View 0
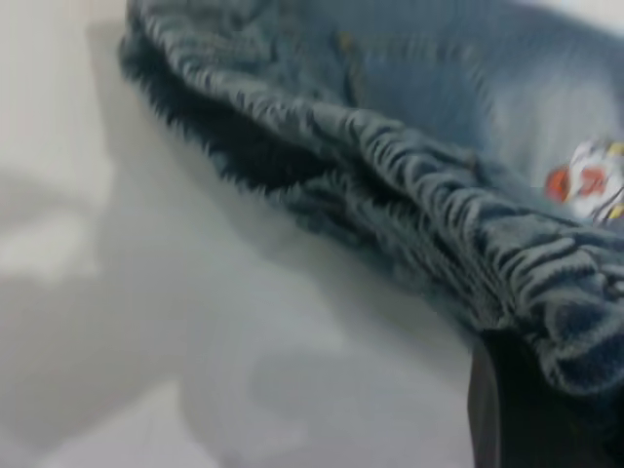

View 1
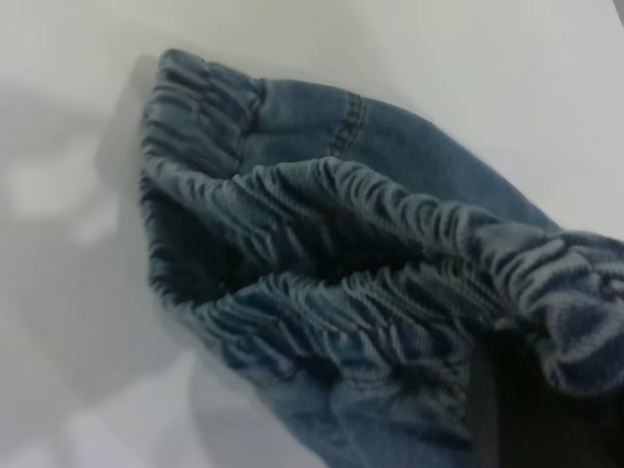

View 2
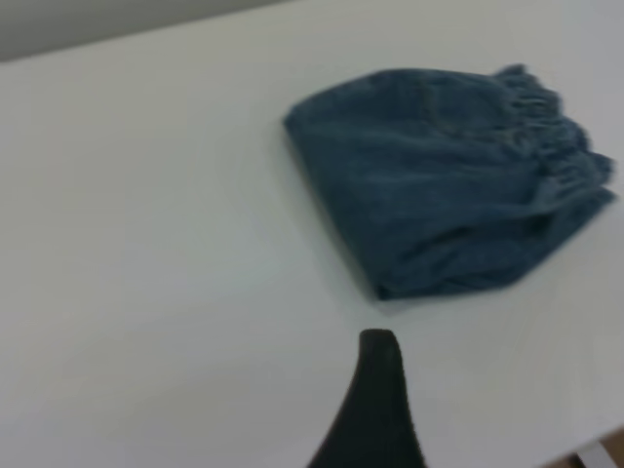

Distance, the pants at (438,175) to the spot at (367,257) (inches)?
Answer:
approx. 4.0in
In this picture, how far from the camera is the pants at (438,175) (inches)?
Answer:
approx. 20.3in
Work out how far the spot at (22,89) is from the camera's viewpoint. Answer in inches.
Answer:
approx. 24.6in
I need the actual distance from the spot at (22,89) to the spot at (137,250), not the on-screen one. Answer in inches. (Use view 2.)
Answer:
approx. 9.8in
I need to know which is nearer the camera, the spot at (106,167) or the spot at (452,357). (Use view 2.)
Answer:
the spot at (452,357)
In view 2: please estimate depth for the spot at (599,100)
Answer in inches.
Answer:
approx. 25.9in
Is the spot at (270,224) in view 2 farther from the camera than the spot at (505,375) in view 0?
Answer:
yes
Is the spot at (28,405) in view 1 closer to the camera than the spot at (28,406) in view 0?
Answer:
yes
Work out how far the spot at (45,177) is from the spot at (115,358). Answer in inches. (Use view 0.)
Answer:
approx. 3.5in
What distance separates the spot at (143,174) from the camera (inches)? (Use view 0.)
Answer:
approx. 11.3in
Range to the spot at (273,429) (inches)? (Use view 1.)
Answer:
approx. 11.1in
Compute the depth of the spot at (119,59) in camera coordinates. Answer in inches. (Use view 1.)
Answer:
approx. 9.4in
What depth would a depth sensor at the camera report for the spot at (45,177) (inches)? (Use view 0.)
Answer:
approx. 10.4in
